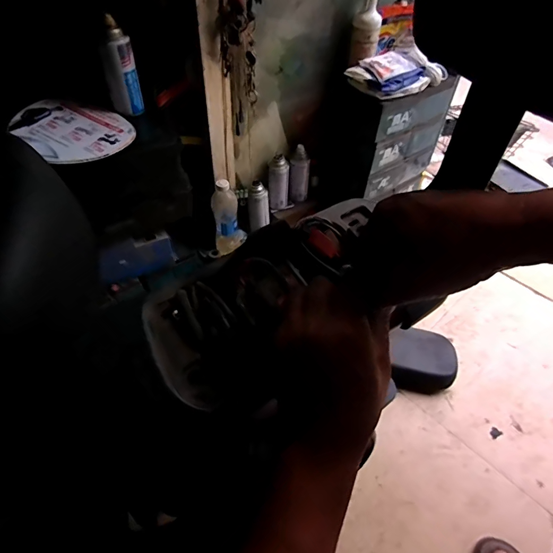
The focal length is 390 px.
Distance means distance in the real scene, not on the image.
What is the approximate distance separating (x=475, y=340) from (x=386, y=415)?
1.173 feet

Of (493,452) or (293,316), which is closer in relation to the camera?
(293,316)

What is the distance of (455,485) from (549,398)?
0.351 metres

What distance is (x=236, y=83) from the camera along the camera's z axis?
84.5cm

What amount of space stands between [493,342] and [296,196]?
68.0 centimetres

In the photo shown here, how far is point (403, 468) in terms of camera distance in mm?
834

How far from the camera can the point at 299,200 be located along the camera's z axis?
1.170m

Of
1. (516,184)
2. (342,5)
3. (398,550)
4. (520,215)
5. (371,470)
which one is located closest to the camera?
(520,215)

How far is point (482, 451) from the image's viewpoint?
86.9 cm

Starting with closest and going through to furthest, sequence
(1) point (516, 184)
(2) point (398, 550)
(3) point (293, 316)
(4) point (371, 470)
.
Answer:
(3) point (293, 316) < (2) point (398, 550) < (4) point (371, 470) < (1) point (516, 184)

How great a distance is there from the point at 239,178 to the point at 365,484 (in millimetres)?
787

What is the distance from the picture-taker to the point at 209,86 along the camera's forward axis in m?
0.824

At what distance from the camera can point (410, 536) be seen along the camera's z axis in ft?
2.454

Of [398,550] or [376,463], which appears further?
[376,463]

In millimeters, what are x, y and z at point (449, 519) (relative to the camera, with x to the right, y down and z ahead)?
(342, 480, 768)

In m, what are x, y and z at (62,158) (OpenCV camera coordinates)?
(-0.384, -0.211, 0.699)

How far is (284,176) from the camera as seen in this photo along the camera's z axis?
3.531 ft

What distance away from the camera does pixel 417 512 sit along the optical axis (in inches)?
30.45

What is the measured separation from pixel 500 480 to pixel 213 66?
3.431 ft

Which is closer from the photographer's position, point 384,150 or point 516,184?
point 384,150

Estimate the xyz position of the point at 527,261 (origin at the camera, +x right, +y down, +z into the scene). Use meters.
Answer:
(0.153, -0.009, 0.237)

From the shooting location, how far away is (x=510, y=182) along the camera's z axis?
1.704 metres

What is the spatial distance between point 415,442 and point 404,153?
2.492 ft
